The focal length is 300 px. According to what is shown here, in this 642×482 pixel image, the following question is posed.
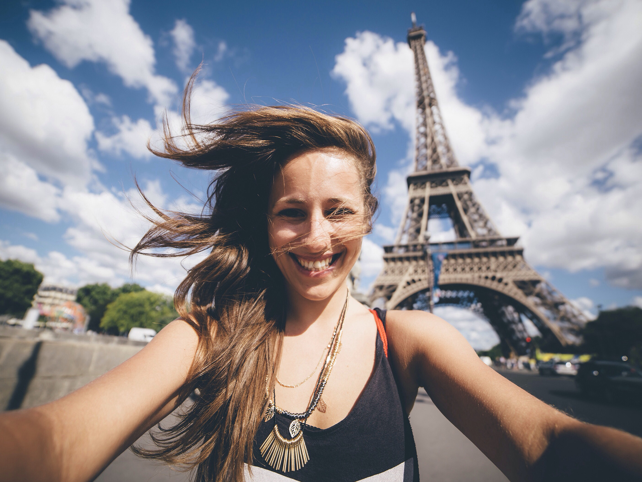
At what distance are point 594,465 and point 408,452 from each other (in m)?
0.70

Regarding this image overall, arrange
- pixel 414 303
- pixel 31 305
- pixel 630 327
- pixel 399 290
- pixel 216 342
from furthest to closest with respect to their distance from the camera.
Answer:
pixel 31 305 > pixel 630 327 > pixel 414 303 > pixel 399 290 > pixel 216 342

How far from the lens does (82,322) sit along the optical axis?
58.6 meters

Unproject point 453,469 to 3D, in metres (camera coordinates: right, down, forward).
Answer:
(2.01, 3.47, 4.60)

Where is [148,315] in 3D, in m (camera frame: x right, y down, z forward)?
(-27.85, 11.89, 46.77)

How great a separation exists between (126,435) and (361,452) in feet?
2.86

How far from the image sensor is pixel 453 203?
90.5 ft

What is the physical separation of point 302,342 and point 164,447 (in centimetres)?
83

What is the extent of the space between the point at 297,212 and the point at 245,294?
2.00 ft

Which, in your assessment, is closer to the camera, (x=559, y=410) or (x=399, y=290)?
(x=559, y=410)

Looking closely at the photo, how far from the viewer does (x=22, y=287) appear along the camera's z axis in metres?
42.2

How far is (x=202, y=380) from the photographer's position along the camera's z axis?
1363 millimetres

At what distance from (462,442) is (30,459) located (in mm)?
7255

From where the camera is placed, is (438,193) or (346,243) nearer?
(346,243)

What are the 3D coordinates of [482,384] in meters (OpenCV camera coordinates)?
(0.57, 0.51, 1.08)

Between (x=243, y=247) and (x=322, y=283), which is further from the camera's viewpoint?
(x=243, y=247)

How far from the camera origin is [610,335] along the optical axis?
3058cm

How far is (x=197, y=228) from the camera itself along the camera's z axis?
1878 millimetres

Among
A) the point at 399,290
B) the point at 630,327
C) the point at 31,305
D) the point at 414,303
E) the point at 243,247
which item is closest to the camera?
the point at 243,247

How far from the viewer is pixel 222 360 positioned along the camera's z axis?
1392mm

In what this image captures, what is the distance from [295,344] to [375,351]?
1.39 feet

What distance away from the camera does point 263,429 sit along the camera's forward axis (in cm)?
130

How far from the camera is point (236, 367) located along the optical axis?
139 centimetres
